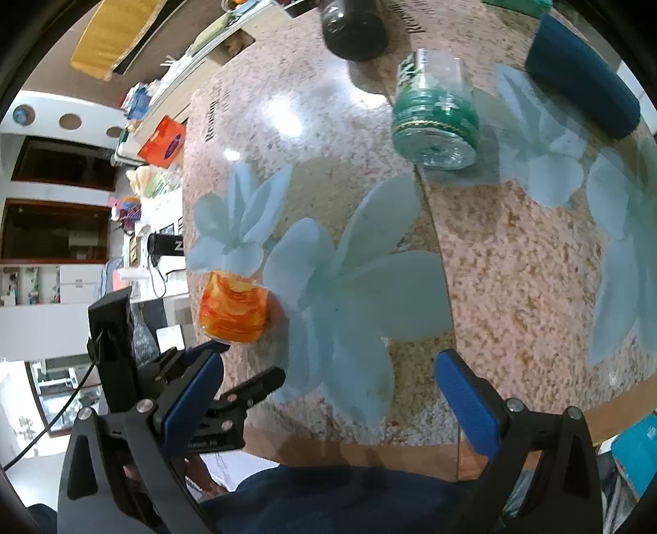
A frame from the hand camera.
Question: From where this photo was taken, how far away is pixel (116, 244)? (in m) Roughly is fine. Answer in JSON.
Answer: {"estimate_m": 1.22}

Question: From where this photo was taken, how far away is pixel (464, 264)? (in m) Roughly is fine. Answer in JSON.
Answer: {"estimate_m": 0.17}

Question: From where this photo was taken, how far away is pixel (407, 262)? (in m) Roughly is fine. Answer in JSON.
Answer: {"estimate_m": 0.19}

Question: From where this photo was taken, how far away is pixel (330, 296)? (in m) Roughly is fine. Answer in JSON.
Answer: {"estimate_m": 0.22}

